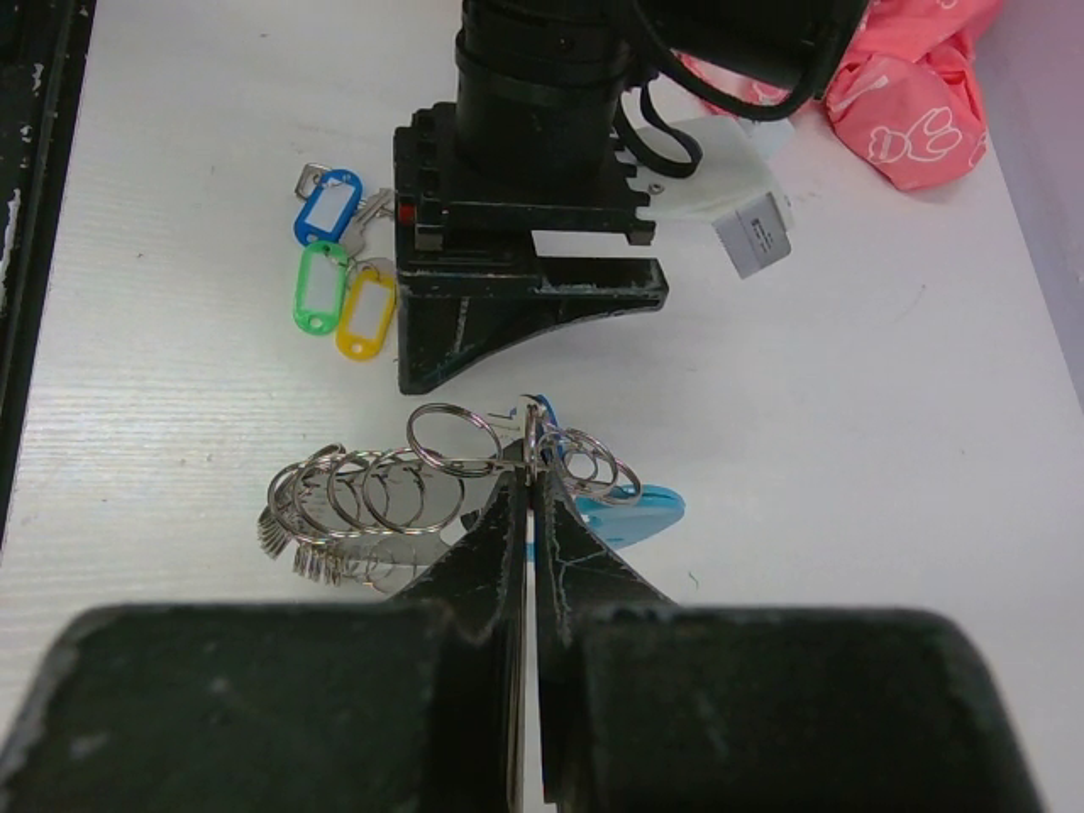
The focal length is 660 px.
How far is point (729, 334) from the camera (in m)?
0.41
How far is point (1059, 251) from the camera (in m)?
0.56
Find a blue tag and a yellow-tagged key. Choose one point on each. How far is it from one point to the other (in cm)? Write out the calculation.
Blue tag: pixel (326, 215), depth ≈ 33.3 cm
Yellow-tagged key: pixel (370, 304), depth ≈ 33.0 cm
Difference in the image plane ≈ 5.1 cm
Depth difference = 33.3 - 33.0 = 0.3 cm
Distance = √(difference in the image plane² + depth difference²) = √(5.1² + 0.3²) = 5.1 cm
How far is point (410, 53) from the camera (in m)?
0.39
